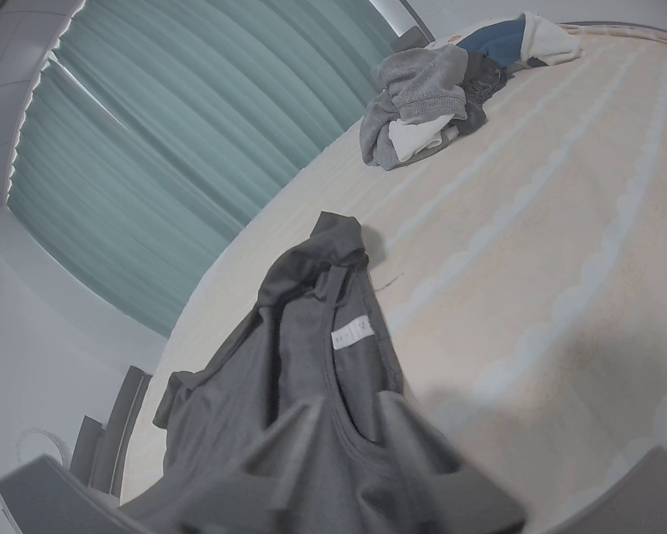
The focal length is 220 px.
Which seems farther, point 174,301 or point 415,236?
point 174,301

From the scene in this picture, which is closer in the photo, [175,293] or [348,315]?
[348,315]

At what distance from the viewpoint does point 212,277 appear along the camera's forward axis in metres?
0.986

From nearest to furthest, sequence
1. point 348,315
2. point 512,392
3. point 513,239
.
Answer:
point 512,392, point 513,239, point 348,315

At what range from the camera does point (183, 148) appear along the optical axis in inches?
47.90

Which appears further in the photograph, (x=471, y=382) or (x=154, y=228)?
(x=154, y=228)

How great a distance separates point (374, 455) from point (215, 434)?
217 mm

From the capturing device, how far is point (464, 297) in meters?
0.123

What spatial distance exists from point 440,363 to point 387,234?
0.466ft

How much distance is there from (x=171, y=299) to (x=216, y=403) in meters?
2.107

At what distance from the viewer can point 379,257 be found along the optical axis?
20.6 centimetres

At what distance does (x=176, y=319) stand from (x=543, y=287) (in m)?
2.591

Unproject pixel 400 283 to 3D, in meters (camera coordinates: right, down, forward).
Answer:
(0.052, 0.013, 0.168)

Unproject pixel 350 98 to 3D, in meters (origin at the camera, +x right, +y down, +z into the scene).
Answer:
(0.097, -1.087, 1.226)

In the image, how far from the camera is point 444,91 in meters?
0.208

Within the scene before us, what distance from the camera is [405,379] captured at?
0.383ft

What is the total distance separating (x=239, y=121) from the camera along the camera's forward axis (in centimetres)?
120.3

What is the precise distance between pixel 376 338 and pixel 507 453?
10.3 cm

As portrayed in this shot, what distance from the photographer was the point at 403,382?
0.116m

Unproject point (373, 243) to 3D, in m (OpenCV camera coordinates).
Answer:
(0.041, -0.025, 0.228)

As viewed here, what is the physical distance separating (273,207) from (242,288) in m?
0.556

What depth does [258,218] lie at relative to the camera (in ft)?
3.457

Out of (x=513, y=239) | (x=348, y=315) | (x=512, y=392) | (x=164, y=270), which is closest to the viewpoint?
(x=512, y=392)
